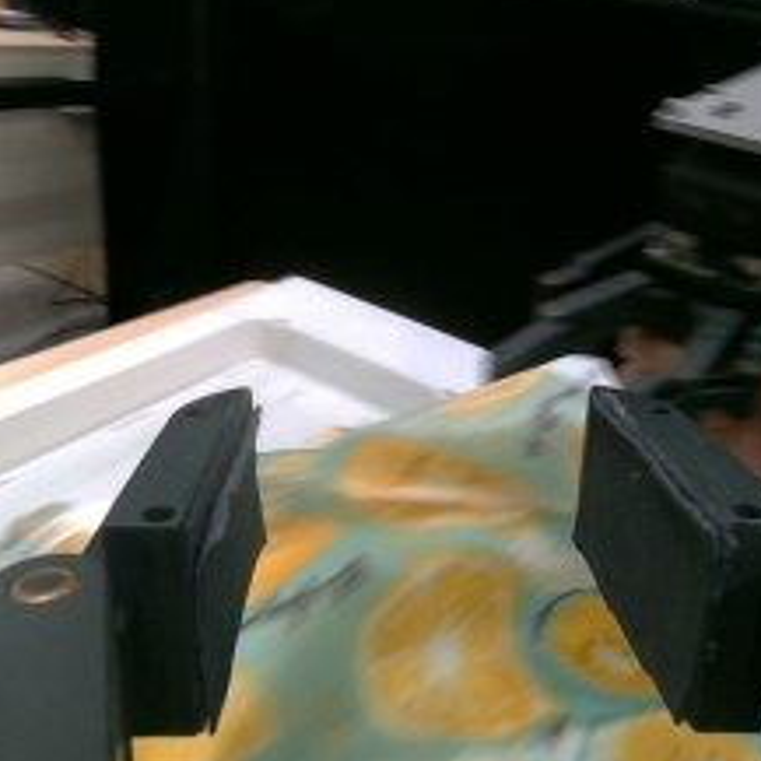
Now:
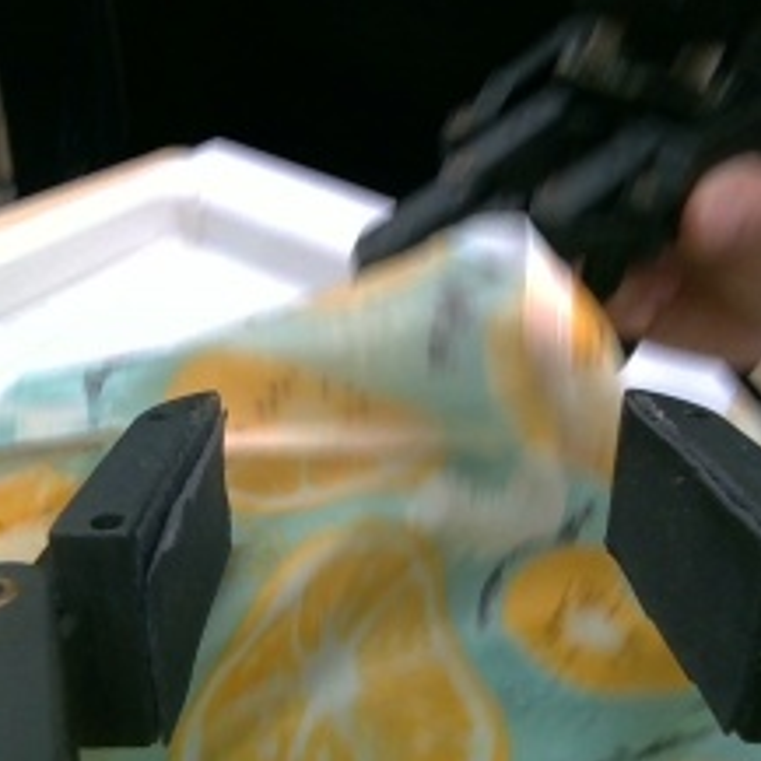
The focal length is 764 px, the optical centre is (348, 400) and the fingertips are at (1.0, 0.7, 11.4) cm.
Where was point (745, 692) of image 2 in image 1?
[693, 682]
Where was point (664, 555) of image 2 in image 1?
[624, 550]
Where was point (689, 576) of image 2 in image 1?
[645, 570]
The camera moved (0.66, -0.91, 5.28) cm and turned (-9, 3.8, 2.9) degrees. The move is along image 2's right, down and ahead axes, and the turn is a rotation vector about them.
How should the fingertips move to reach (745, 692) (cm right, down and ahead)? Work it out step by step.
Match in image 1: (693, 682)
Lens distortion: small
With the camera's turn undone = (693, 682) rotated by (9, -3.8, -2.9) degrees = (631, 531)
Shift in y = 531 - 692 = -161 px
Pixels from centre = 531 - 400 = 131 px
Depth = (focal length × move down - pixels from centre × move ahead) / shift = (764 × (-0.91) - 131 × 5.28) / (-161) = (-695.24 - 691.68) / (-161) = -1386.92 / (-161) = 8.6 cm
Right of the camera = (x - centre x) × depth / focal length = (745 - 348) × 8.6 / 764 = 4.5 cm
Down from the camera = (y - centre y) × depth / focal length = (692 - 400) × 8.6 / 764 = 3.3 cm
Offset = (right, down, depth) - fingertips = (4.5, 3.3, 8.6) - (1.0, 0.7, 11.4) = (3.5, 2.6, -2.8) cm
Between the fingers? maybe
